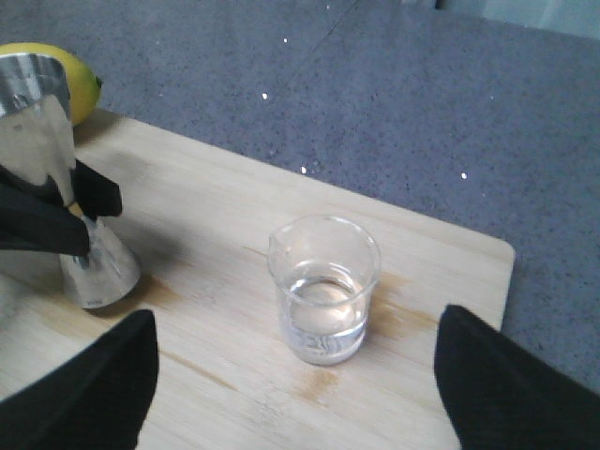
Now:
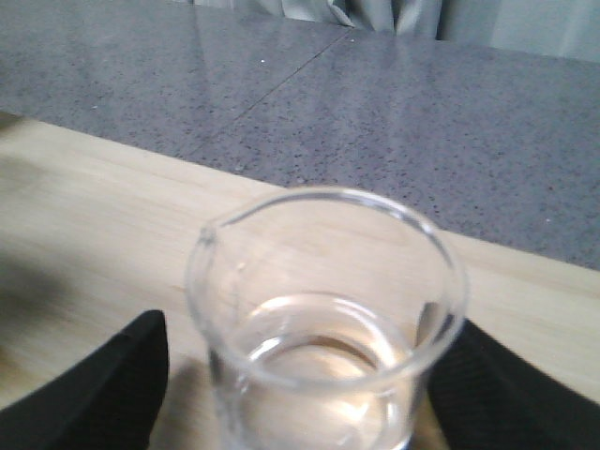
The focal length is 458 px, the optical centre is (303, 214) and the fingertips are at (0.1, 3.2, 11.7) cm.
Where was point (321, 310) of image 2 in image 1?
[324, 267]
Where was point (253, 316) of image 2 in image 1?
[292, 270]
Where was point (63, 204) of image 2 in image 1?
[167, 190]
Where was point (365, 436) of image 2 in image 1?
[345, 324]
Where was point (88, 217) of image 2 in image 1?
[185, 200]
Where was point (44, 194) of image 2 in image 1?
[153, 182]
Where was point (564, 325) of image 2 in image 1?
[463, 271]
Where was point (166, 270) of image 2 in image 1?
[237, 236]
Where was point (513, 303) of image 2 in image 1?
[437, 258]
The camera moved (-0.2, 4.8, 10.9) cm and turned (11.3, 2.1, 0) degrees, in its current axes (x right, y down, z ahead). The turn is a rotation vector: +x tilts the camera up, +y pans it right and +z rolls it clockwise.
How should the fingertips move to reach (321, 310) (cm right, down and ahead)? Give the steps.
In image 1: (324, 267)
Lens distortion: small
Corrected for the turn = (324, 267) rotated by (-11.3, -2.1, 0) degrees = (308, 362)
Shift in y = 362 - 310 = 52 px
Pixels from centre = 362 - 214 = 148 px
Depth = (focal length * move down - pixels from centre * move ahead) / shift = (458 * 4.8 - 148 * 10.9) / 52 = (2198.4 - 1613.2) / 52 = 585.2 / 52 = 11.3 cm
Right of the camera = (x - centre x) * depth / focal length = (321 - 303) * 11.3 / 458 = 0.4 cm
Down from the camera = (y - centre y) * depth / focal length = (310 - 214) * 11.3 / 458 = 2.4 cm
Offset = (right, down, depth) - fingertips = (0.4, 2.4, 11.3) - (0.1, 3.2, 11.7) = (0.3, -0.8, -0.4) cm
Would the fingertips close on that exact spot? yes
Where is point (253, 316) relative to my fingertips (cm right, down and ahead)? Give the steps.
In image 1: (292, 270)
Lens distortion: small
Corrected for the turn = (292, 270) rotated by (-11.3, -2.1, 0) degrees = (274, 365)
Shift in y = 365 - 316 = 49 px
Pixels from centre = 365 - 214 = 151 px
Depth = (focal length * move down - pixels from centre * move ahead) / shift = (458 * 4.8 - 151 * 10.9) / 49 = (2198.4 - 1645.9) / 49 = 552.5 / 49 = 11.3 cm
Right of the camera = (x - centre x) * depth / focal length = (253 - 303) * 11.3 / 458 = -1.2 cm
Down from the camera = (y - centre y) * depth / focal length = (316 - 214) * 11.3 / 458 = 2.5 cm
Offset = (right, down, depth) - fingertips = (-1.2, 2.5, 11.3) - (0.1, 3.2, 11.7) = (-1.3, -0.7, -0.4) cm
Would the fingertips close on that exact spot? yes
